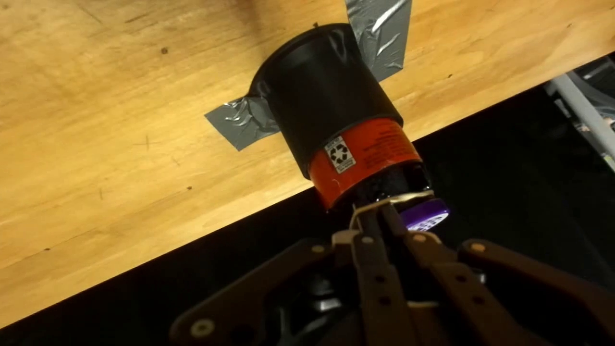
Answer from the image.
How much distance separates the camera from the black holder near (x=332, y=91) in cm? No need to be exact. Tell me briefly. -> Roughly 22cm from the viewpoint.
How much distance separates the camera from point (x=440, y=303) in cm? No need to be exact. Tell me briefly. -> Roughly 10cm from the viewpoint.
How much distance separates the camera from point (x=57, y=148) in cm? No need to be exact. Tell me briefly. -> Roughly 22cm from the viewpoint.
